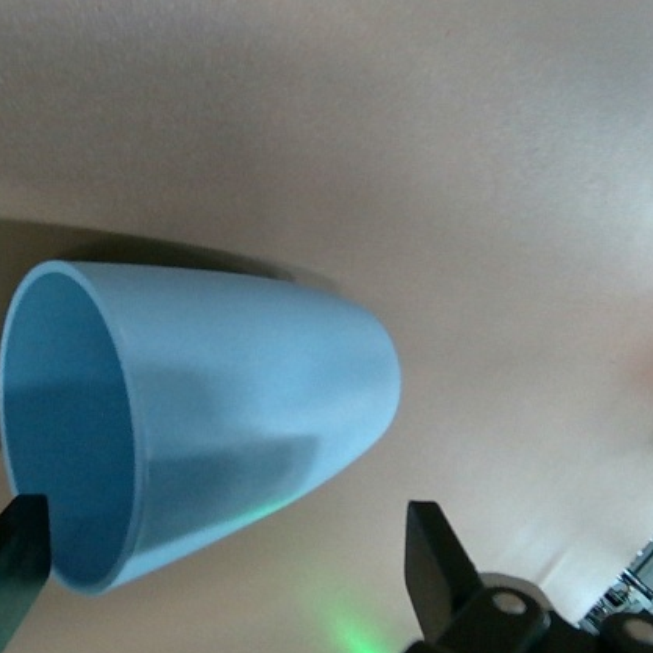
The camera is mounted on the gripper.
Seen from the camera, the cup @ (230, 409) lies at a depth of 14 cm.
The cup @ (230, 409) measures 7 cm across.
The true length of the cup @ (230, 409), not its pixel size, is 11 cm.
